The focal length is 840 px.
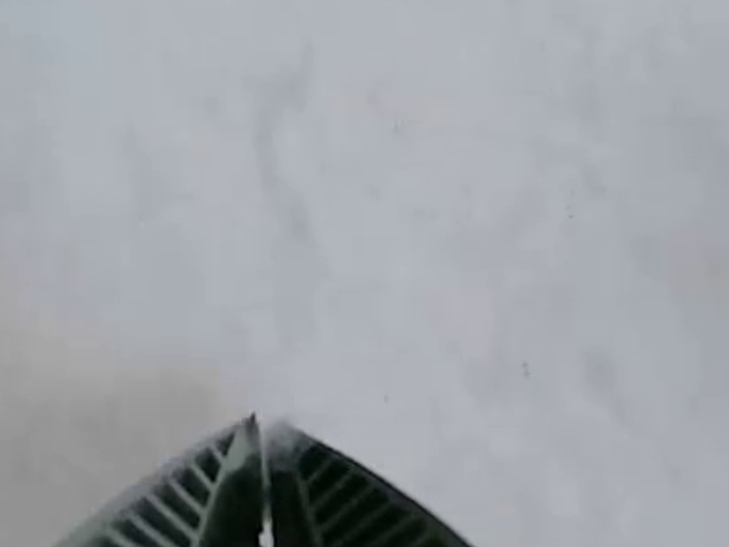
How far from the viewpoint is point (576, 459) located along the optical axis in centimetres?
15.1

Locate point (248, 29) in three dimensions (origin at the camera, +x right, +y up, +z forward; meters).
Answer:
(-0.025, 0.053, 0.181)

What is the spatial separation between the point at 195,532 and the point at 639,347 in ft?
0.297

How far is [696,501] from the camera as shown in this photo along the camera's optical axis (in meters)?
0.148

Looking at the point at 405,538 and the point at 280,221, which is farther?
the point at 280,221

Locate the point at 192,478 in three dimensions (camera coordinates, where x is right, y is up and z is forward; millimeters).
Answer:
(-23, -28, 114)

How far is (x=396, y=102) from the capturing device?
0.572 ft

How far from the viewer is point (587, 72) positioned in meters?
0.174

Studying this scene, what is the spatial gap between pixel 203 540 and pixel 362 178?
0.087m

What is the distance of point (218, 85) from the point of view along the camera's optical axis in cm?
17.7

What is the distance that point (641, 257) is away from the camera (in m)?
0.162

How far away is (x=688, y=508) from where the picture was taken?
0.485ft

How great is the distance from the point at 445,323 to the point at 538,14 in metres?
0.069

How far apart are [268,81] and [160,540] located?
10.6 centimetres

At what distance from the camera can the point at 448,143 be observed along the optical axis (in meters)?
0.171

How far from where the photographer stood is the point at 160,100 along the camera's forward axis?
6.94 inches

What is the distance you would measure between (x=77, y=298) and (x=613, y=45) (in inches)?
4.68

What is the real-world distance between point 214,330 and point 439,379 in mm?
43

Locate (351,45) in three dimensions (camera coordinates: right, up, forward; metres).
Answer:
(-0.003, 0.048, 0.179)

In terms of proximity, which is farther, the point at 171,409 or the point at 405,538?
the point at 171,409
